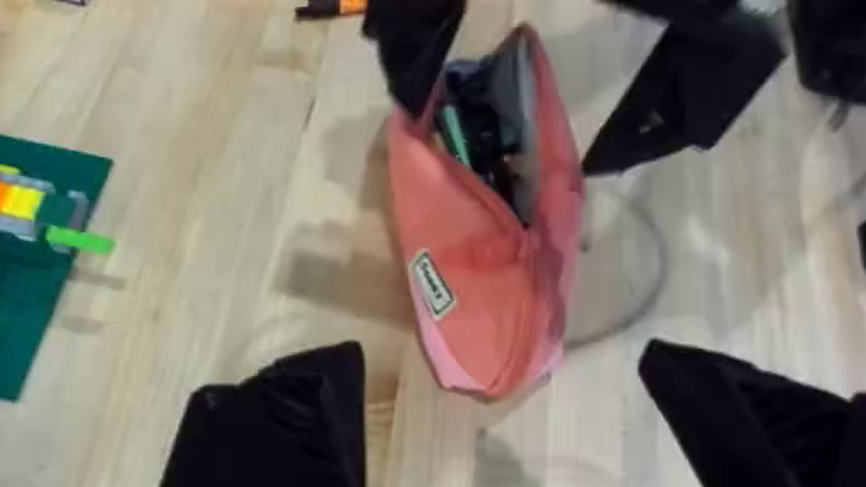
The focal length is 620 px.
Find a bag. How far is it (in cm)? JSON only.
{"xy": [491, 248], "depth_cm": 30.5}
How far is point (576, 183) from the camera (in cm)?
32.7
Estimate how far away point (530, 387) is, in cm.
37.4
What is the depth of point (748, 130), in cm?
48.1
